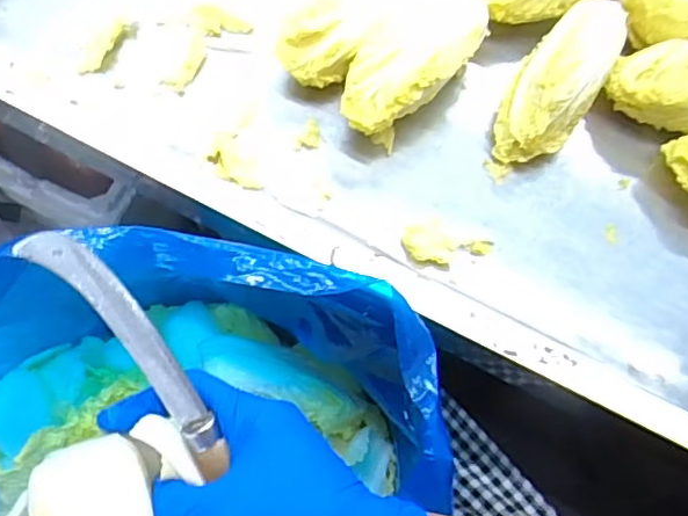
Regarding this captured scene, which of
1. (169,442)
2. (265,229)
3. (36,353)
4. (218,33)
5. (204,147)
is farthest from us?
(36,353)

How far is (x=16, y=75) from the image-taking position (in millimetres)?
421

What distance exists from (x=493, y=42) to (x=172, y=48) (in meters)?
0.23

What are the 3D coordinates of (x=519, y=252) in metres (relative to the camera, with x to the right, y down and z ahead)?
(0.107, -0.003, 0.408)

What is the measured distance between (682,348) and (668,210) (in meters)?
0.09

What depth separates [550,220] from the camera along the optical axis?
41.7 centimetres

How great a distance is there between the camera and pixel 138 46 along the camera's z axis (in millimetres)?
449

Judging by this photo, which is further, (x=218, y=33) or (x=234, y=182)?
(x=218, y=33)

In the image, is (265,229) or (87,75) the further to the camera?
(87,75)

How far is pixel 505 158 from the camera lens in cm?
42.6

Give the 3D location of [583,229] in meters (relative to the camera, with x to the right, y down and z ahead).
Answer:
(0.147, -0.018, 0.415)

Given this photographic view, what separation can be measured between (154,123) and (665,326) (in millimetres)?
341

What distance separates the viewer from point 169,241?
1.059 feet

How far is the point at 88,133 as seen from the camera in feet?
1.32

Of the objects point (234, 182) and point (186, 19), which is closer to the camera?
point (234, 182)

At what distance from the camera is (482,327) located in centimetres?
35.8

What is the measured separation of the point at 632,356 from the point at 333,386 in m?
0.19

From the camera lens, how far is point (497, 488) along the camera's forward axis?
0.43m

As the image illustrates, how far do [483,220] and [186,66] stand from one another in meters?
0.23

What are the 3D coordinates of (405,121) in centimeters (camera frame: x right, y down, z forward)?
(4.0, -9.1, 43.6)

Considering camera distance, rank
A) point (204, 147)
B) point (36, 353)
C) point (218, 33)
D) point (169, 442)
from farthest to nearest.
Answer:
point (36, 353) > point (218, 33) > point (204, 147) > point (169, 442)

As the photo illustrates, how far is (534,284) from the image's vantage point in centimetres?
40.4

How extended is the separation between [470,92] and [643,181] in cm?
13.2
